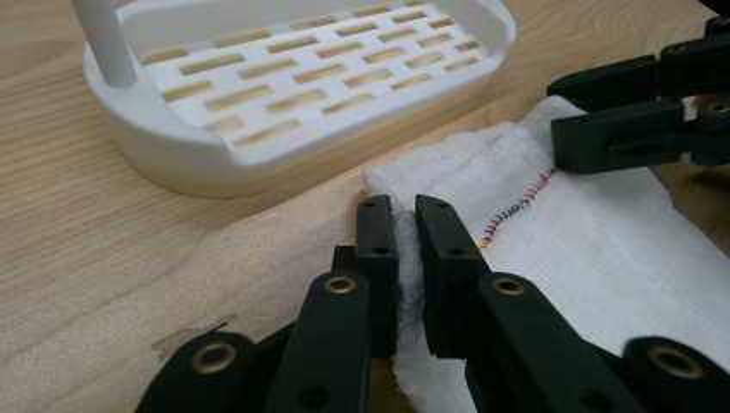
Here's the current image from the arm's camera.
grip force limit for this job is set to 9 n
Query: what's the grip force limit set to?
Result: 9 n
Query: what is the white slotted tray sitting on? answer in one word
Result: table
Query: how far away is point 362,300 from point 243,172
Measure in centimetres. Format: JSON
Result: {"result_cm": 5.8}
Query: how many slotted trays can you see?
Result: just one
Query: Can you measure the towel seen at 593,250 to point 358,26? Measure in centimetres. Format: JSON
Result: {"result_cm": 12.4}
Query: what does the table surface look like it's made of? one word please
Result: wood
